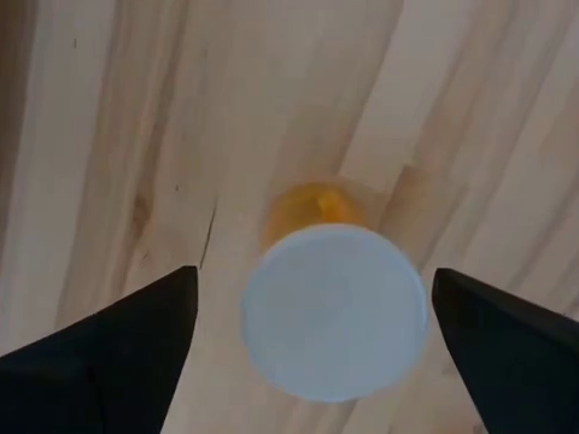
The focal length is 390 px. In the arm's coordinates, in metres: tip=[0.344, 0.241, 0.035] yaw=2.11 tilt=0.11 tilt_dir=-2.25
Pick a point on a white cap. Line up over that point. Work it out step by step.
White cap: pixel (335, 305)
Spot straight below the gripper: (324, 288)
Error right in the picture ≈ 0.001 m
Error up in the picture ≈ 0.005 m (measured parallel to the ground, though from here the point appears below the landing spot)
Picture right, in the arm's axes = (cos(yaw), sin(yaw)) = (cos(2.11), sin(2.11)) = (-0.513, 0.858)
Picture up, in the arm's axes = (-sin(yaw), cos(yaw)) = (-0.858, -0.513)
Move = error right × picture right + error up × picture up = 0.001 × (-0.513, 0.858) + 0.005 × (-0.858, -0.513) = (-0.005, -0.002) m
New position = tip + move = (0.344, 0.241) + (-0.005, -0.002) = (0.339, 0.239) m
Length of the move = √((-0.005)² + (-0.002)²) = 0.005 m
Lined up already (within 0.02 m)? 0.005 < 0.02, so yes
